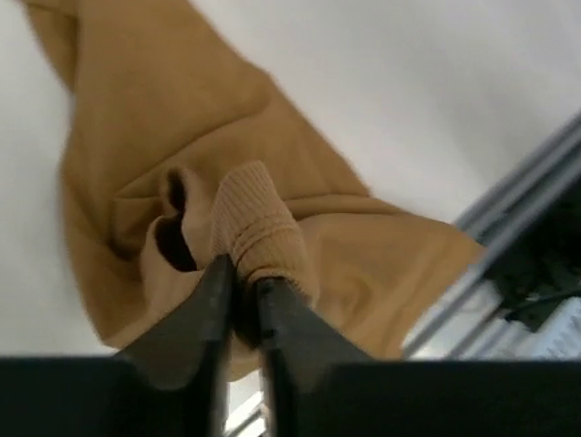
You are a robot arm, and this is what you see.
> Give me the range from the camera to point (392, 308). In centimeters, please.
36.1 cm
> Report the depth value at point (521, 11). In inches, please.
20.1 in
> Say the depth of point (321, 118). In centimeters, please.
40.2 cm
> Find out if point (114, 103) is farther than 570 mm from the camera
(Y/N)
N
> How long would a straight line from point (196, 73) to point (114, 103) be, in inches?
2.3 in
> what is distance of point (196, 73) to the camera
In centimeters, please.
34.2 cm
